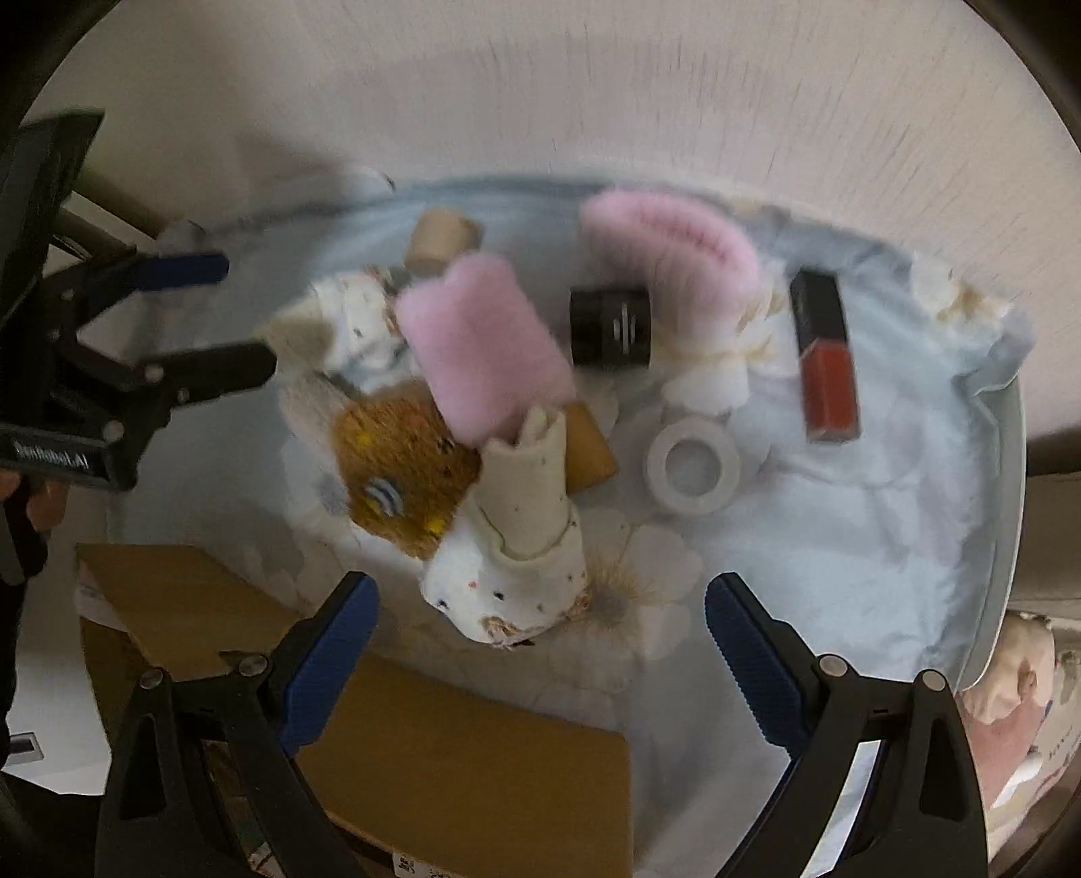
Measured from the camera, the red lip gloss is 5.4 inches away.
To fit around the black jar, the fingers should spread 1.2 inches.
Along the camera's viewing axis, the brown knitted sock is 6.0 inches out.
